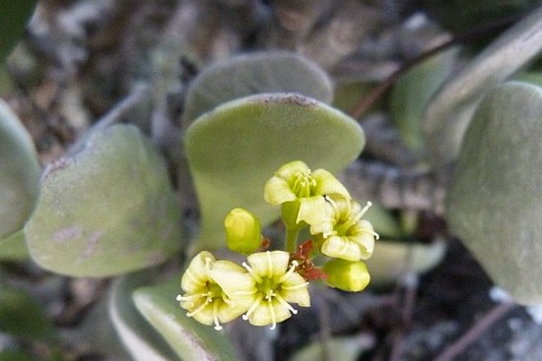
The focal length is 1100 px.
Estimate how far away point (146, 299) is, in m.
0.163
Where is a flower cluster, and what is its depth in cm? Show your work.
Position in the image: (290, 264)
Endpoints: (187, 315), (369, 203)
Size in the image = sqrt((369 - 187)^2 + (315 - 203)^2) = 214 px
Physical size ≈ 3.0 cm
Depth = focal length * physical size / size in the image = 1100 * 3.0 / 214 = 15.4 cm
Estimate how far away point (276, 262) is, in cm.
15.2
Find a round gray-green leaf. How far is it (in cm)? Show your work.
Position in the image: (524, 193)
Endpoints: (510, 83), (538, 301)
Size in the image = sqrt((538 - 510)^2 + (301 - 83)^2) = 220 px
Physical size ≈ 3.5 cm
Depth = focal length * physical size / size in the image = 1100 * 3.5 / 220 = 17.5 cm
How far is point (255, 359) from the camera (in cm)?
22.3
